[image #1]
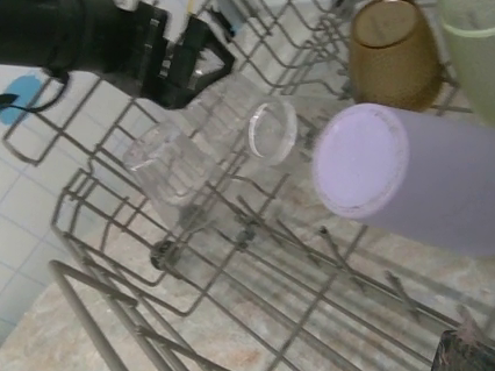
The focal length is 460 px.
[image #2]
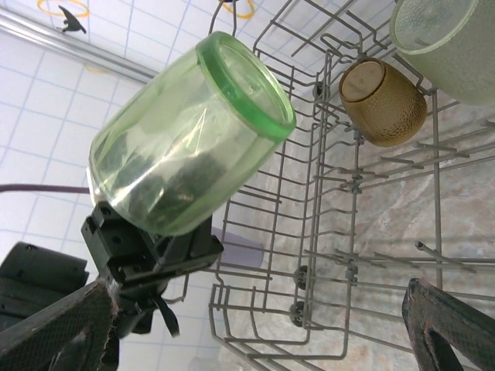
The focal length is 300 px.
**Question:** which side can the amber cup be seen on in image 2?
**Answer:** right

